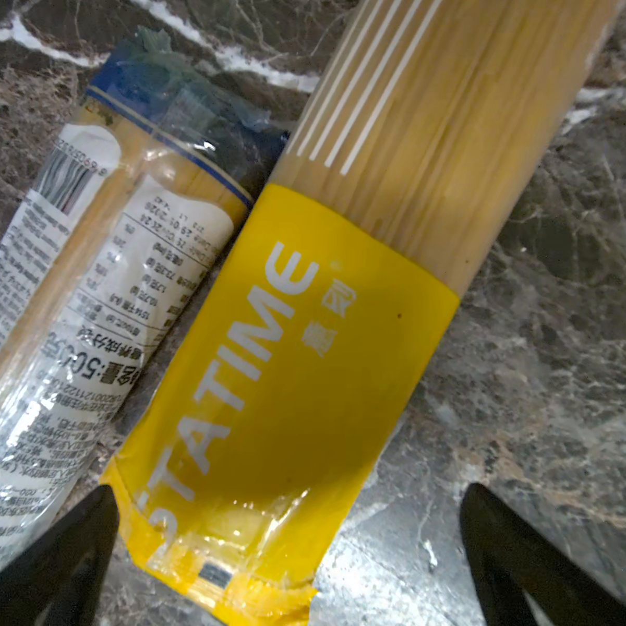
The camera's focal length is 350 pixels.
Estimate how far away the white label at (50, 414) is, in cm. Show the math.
Real span ≈ 3.0 cm
Edges: (20, 395), (95, 442)
Span in the image = sqrt((95 - 20)^2 + (442 - 395)^2) = 89 px
Distance = focal length * real span / span in the image = 350 * 3.0 / 89 = 11.8 cm
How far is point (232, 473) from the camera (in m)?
0.11
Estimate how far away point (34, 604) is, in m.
0.07
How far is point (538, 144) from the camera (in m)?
0.12
